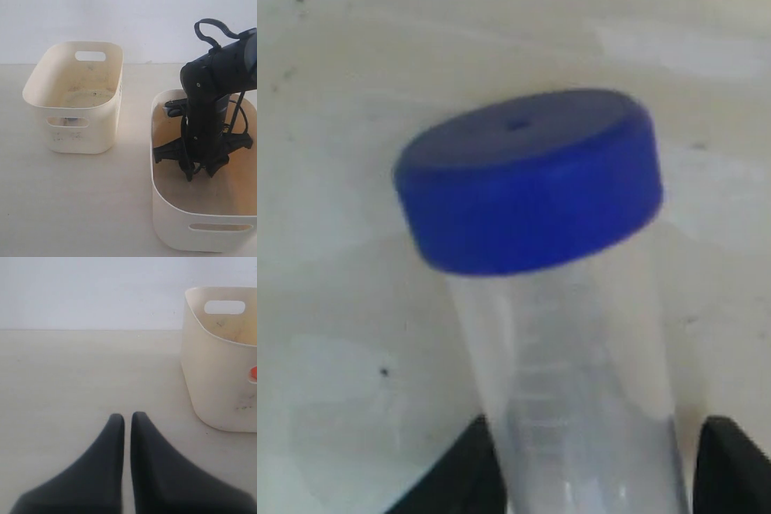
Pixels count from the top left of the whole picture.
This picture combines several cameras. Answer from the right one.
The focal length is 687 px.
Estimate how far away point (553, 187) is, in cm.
7.9
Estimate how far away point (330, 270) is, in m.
0.109
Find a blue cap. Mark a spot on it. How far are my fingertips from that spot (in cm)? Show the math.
Where the fingertips would meet: pixel (604, 467), depth ≈ 12.0 cm
Blue cap: pixel (530, 180), depth ≈ 7.8 cm
Forward = object depth - fingertip depth = 7.8 - 12.0 = -4.2 cm
Right of the fingertips ≈ -0.8 cm
Down from the fingertips ≈ -4.4 cm
Straight-line distance = √(forward² + right² + down²) = √((-4.2)² + (-0.8)² + (-4.4)²) = 6.1 cm
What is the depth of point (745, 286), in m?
0.115
